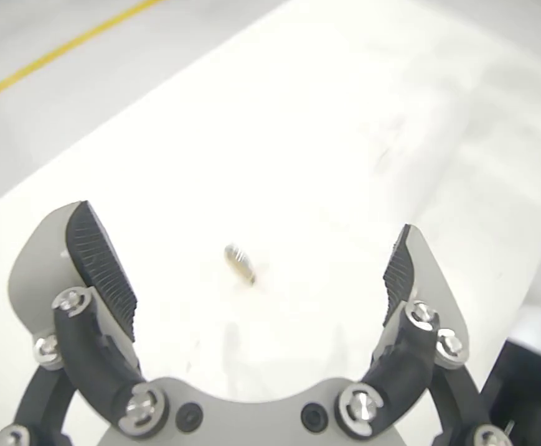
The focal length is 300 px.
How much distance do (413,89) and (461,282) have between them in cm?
32.2

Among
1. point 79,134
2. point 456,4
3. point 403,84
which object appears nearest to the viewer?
point 403,84

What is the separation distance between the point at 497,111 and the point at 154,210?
56.1cm

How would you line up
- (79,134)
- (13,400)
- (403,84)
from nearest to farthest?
(13,400), (403,84), (79,134)

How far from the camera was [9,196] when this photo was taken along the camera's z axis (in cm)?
38.2

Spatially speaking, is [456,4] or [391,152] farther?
[456,4]

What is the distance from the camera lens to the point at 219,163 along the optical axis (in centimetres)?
41.7

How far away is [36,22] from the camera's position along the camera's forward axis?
174.2cm

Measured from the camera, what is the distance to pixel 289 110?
464 millimetres

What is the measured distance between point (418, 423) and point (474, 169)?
339 mm

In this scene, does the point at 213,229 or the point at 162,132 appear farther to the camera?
the point at 162,132

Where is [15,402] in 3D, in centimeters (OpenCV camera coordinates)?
(-26.5, 18.9, 28.8)

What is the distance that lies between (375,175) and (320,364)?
255 mm

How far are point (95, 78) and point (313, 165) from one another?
5.455 ft

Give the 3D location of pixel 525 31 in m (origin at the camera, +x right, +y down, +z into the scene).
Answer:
(1.625, -1.212, 1.767)

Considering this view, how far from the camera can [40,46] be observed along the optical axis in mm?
1636

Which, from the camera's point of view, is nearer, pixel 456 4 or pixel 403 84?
pixel 403 84

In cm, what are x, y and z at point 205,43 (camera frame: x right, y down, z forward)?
(-37.3, -102.7, 163.3)

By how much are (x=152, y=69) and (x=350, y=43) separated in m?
1.381

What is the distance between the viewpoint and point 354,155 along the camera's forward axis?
0.430m

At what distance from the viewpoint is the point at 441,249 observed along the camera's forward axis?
37.6 cm

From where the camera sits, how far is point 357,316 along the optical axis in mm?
340

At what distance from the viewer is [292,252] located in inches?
14.46
